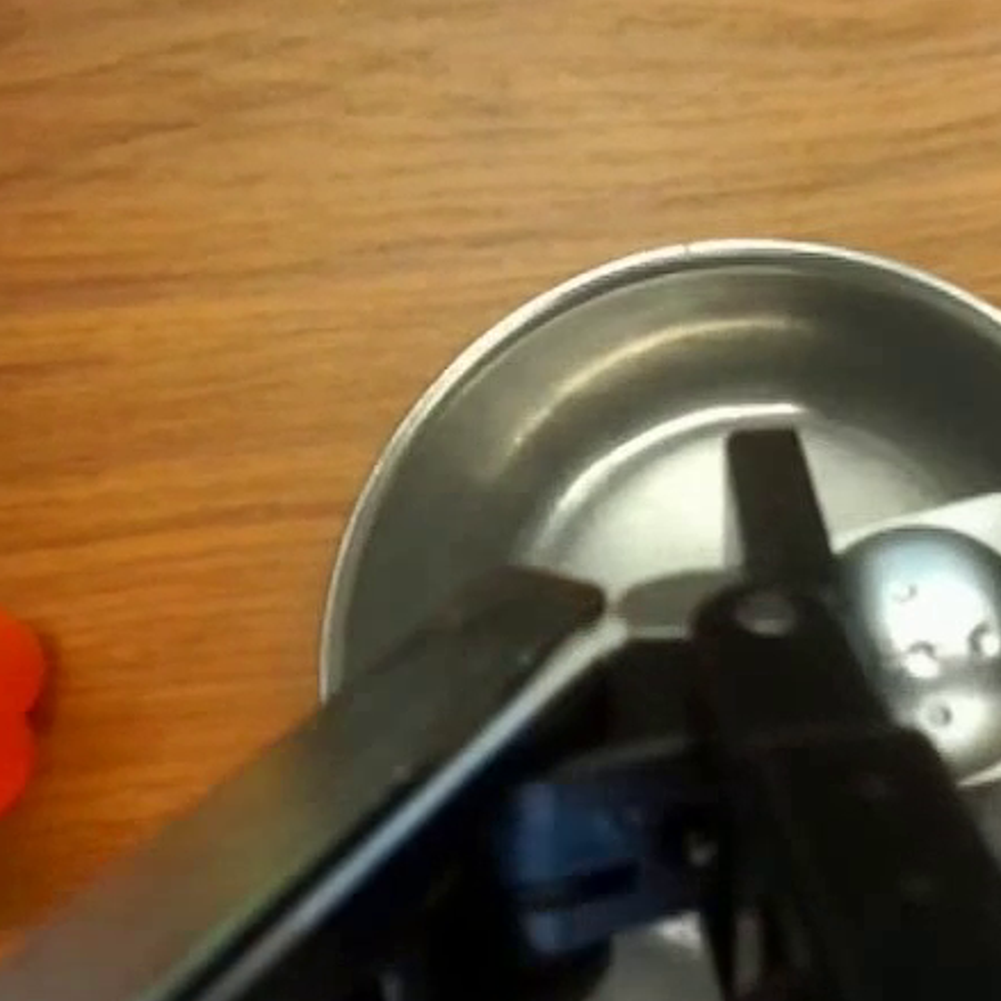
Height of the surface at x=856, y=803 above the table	186 mm
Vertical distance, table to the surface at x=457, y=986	171 mm
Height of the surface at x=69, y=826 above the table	0 mm
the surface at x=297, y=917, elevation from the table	190 mm
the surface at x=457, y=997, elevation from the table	171 mm
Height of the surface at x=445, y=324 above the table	0 mm
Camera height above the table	283 mm
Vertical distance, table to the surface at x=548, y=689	165 mm
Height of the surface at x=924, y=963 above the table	199 mm
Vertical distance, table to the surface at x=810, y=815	186 mm
